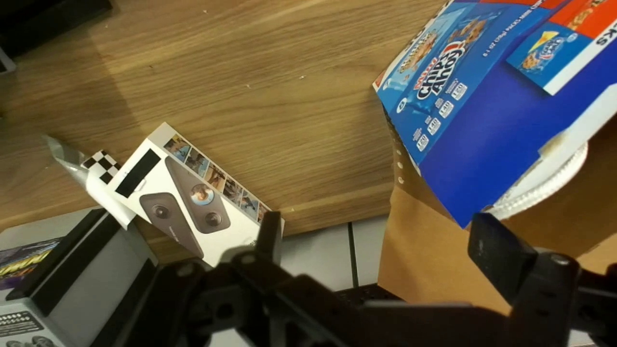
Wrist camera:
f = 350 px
(1) Under 210 mm from the camera, the spot at <270, 307>? Reply YES or NO.
Solution: YES
(2) Work out whether the spot at <561, 309> or the spot at <221, 81> is the more distant one. Use a full sentence.
Solution: Of the spot at <561, 309> and the spot at <221, 81>, the more remote from the camera is the spot at <221, 81>.
(3) How far does the camera sit from the spot at <176, 145>? Use a full sentence.
Solution: The spot at <176, 145> lies at roughly 473 mm from the camera.
